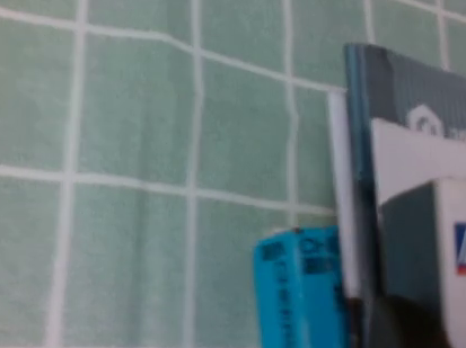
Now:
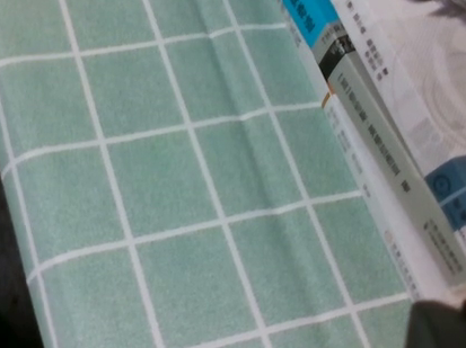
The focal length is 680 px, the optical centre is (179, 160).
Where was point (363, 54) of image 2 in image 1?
out of view
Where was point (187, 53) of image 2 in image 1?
out of view
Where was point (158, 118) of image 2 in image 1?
out of view
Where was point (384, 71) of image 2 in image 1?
out of view
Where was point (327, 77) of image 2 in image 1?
out of view
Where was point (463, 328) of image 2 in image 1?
on the gripper
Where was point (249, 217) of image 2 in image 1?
out of view
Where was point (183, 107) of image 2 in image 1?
out of view
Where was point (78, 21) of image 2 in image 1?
out of view
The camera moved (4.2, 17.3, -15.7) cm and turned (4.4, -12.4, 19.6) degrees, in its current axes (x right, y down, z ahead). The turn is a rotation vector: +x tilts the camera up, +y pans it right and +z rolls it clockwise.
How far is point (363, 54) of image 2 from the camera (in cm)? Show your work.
Same point in image 1: out of view, so can't triangulate
Depth by eye ≈ 22.1 cm
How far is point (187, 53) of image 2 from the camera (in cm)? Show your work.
Same point in image 1: out of view, so can't triangulate
Depth by eye ≈ 27.3 cm
